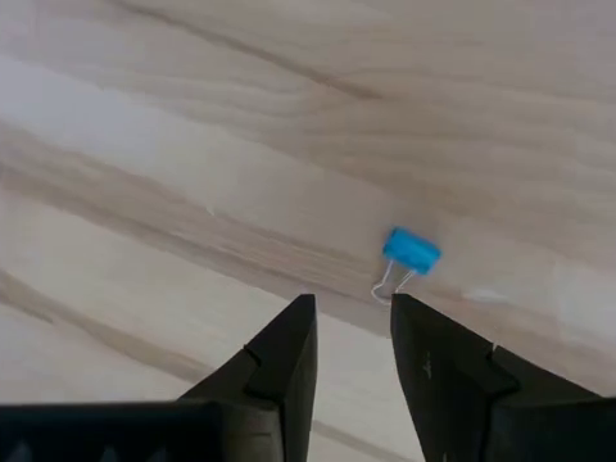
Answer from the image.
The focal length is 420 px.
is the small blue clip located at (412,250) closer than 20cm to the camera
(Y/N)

Y

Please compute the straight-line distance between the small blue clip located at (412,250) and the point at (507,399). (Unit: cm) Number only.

6.5

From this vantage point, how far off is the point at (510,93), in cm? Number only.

10.4

